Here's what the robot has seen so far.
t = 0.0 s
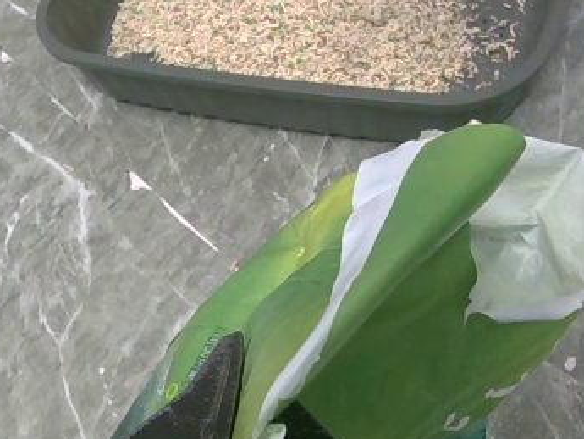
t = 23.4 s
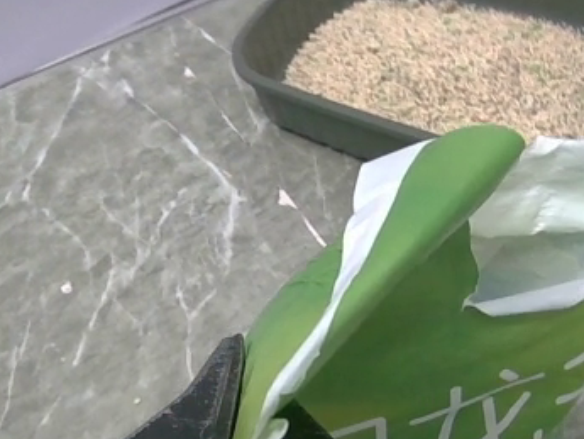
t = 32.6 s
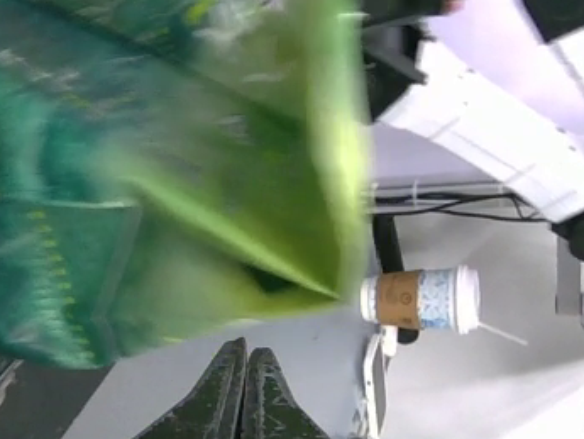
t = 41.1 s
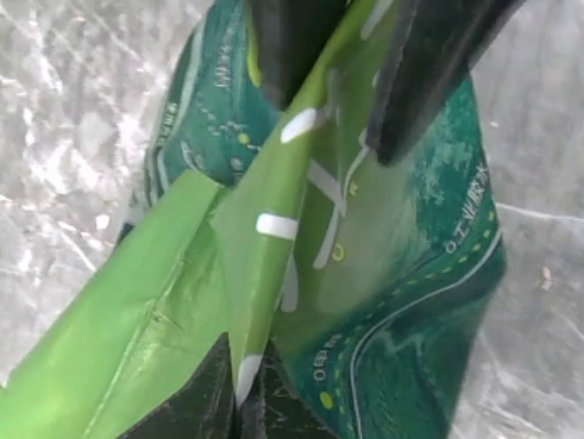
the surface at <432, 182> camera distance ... 17.7 cm
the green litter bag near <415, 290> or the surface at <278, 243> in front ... the surface at <278, 243>
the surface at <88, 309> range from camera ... 16.9 cm
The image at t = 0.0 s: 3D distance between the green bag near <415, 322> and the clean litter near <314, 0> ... 40.8 cm
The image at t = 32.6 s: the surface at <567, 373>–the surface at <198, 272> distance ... 105.2 cm
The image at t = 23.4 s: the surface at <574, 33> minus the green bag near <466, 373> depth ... 42.1 cm
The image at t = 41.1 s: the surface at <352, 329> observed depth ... 16.6 cm
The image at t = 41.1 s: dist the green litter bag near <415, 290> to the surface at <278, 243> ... 8.2 cm
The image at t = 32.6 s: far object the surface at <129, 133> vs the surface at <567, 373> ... the surface at <567, 373>
